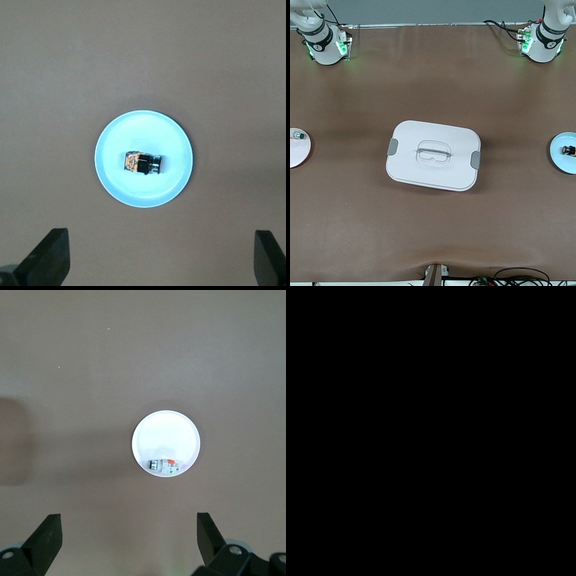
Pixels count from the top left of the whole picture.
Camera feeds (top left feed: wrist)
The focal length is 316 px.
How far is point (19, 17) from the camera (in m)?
0.60
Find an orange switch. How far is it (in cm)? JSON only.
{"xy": [142, 163], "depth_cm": 58.0}
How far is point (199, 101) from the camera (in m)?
0.60
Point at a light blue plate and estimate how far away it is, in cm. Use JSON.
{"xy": [115, 183], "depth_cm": 61.7}
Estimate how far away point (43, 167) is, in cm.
62.4
